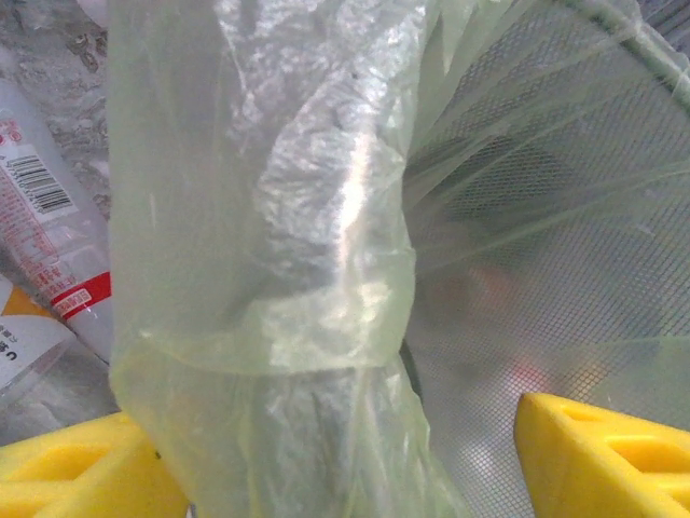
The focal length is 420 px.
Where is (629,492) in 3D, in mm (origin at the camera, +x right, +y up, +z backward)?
(37, -31, -55)

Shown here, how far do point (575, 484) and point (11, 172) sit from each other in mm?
294

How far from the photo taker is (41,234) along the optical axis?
9.34 inches

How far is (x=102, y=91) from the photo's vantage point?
1.105 feet

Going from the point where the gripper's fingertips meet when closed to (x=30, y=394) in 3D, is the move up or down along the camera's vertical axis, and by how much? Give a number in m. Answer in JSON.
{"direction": "down", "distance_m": 0.046}

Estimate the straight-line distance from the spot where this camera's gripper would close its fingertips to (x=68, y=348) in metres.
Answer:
0.217

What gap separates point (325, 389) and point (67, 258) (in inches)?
9.44

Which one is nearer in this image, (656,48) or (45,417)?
(656,48)

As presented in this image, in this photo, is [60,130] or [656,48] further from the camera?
[60,130]

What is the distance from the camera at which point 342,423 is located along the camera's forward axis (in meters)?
0.065

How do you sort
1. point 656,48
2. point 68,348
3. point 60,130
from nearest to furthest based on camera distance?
point 656,48, point 68,348, point 60,130

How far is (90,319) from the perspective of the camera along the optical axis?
24.9 cm

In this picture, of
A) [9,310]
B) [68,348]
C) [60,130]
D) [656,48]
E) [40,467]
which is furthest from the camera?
[60,130]

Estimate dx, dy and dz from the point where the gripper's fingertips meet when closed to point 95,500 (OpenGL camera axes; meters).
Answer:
(-0.036, 0.002, 0.036)

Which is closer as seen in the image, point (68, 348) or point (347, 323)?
point (347, 323)

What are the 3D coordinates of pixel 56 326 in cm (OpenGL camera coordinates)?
(-16.1, -3.7, -23.0)

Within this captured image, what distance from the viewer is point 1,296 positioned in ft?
0.697

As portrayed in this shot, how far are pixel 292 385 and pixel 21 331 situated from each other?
0.213 m

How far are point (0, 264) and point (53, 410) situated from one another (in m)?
0.098

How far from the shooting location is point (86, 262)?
0.249 m

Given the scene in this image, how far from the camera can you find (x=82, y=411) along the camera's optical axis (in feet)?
0.862

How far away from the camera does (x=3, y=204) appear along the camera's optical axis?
0.234 meters

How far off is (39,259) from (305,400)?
244 mm

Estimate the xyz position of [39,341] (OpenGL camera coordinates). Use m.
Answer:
(-0.158, -0.042, -0.213)

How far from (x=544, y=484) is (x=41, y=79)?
1.309 ft

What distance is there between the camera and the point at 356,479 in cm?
6.5

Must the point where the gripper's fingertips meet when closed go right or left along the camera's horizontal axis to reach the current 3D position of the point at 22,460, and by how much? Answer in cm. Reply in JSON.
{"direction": "left", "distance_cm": 5.2}
